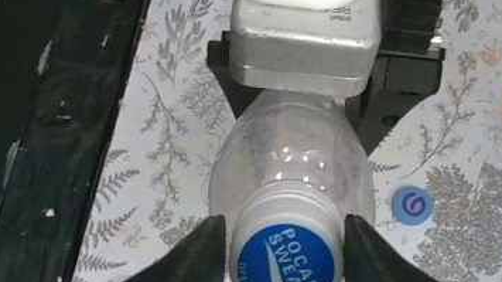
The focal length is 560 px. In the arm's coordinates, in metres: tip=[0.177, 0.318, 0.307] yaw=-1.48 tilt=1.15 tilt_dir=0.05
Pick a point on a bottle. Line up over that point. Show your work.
Bottle: pixel (293, 172)
Spot straight below the gripper: (283, 229)
Error right in the image ≈ 0.004 m
Error up in the image ≈ 0.020 m
Image right, in the arm's axes = (cos(yaw), sin(yaw)) = (cos(-1.48), sin(-1.48)) = (0.091, -0.996)
Image up, in the arm's axes = (-sin(yaw), cos(yaw)) = (0.996, 0.091)
Move = error right × image right + error up × image up = 0.004 × (0.091, -0.996) + 0.020 × (0.996, 0.091) = (0.020, -0.002) m
Goal = tip + move = (0.177, 0.318) + (0.020, -0.002) = (0.197, 0.316) m
Length of the move = √(0.020² + (-0.002)²) = 0.02010 m
Lined up to begin with (within 0.02 m)? 0.02010 ≥ 0.02, so no
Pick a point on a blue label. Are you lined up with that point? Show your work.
Blue label: pixel (286, 265)
Spot straight below the gripper: (283, 229)
Error right in the image ≈ 0.000 m
Error up in the image ≈ -0.010 m
Image right, in the arm's axes = (cos(yaw), sin(yaw)) = (cos(-1.48), sin(-1.48)) = (0.091, -0.996)
Image up, in the arm's axes = (-sin(yaw), cos(yaw)) = (0.996, 0.091)
Move = error right × image right + error up × image up = 0.000 × (0.091, -0.996) + (-0.010) × (0.996, 0.091) = (-0.010, -0.001) m
Goal = tip + move = (0.177, 0.318) + (-0.010, -0.001) = (0.167, 0.317) m
Length of the move = √((-0.010)² + (-0.001)²) = 0.010 m
Lined up (within 0.02 m)? 0.010 < 0.02, so yes
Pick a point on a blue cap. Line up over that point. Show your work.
Blue cap: pixel (412, 201)
Spot straight below the gripper: (283, 229)
Error right in the image ≈ 0.121 m
Error up in the image ≈ 0.064 m
Image right, in the arm's axes = (cos(yaw), sin(yaw)) = (cos(-1.48), sin(-1.48)) = (0.091, -0.996)
Image up, in the arm's axes = (-sin(yaw), cos(yaw)) = (0.996, 0.091)
Move = error right × image right + error up × image up = 0.121 × (0.091, -0.996) + 0.064 × (0.996, 0.091) = (0.075, -0.115) m
Goal = tip + move = (0.177, 0.318) + (0.075, -0.115) = (0.252, 0.203) m
Length of the move = √(0.075² + (-0.115)²) = 0.137 m
Lined up to begin with (within 0.02 m)? 0.137 ≥ 0.02, so no
